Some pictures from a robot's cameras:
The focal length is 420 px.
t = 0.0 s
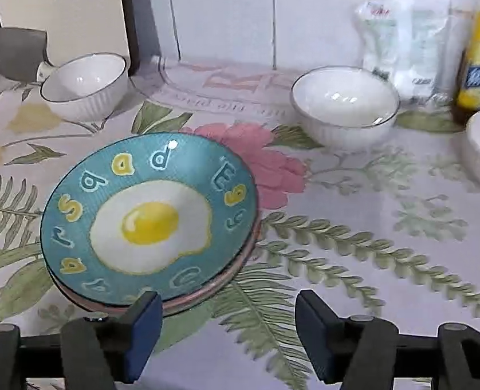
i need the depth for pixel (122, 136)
That's 0.513 metres.
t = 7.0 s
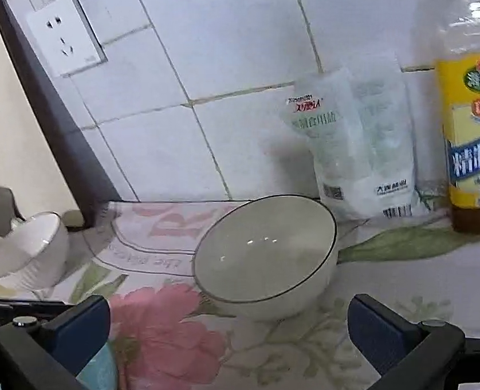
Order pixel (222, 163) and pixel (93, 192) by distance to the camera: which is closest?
Looks like pixel (222, 163).
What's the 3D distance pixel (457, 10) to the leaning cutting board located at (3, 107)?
Close to 0.540 metres.
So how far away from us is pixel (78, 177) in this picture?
0.605 metres from the camera.
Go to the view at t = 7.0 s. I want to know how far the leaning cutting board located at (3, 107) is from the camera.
Close to 0.510 metres.
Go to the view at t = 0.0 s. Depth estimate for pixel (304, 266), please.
About 0.370 metres from the camera.
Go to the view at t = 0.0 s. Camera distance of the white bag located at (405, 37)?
Approximately 0.466 metres.
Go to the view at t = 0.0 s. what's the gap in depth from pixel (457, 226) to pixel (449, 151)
The gap is 0.075 metres.
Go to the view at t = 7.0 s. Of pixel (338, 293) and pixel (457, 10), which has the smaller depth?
Should be pixel (457, 10).
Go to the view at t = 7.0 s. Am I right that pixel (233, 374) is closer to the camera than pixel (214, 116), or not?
yes
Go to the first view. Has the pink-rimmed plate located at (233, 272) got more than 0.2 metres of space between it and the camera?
yes
